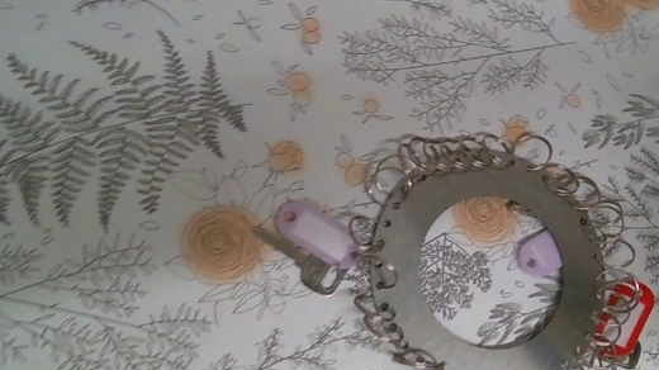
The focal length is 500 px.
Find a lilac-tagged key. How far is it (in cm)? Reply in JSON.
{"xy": [537, 256], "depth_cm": 28.4}
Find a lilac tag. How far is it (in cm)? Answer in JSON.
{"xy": [302, 221], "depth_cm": 25.9}
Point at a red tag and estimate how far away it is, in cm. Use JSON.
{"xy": [639, 316], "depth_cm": 28.5}
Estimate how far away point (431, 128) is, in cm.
28.7
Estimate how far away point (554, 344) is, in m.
0.276
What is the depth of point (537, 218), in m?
0.290
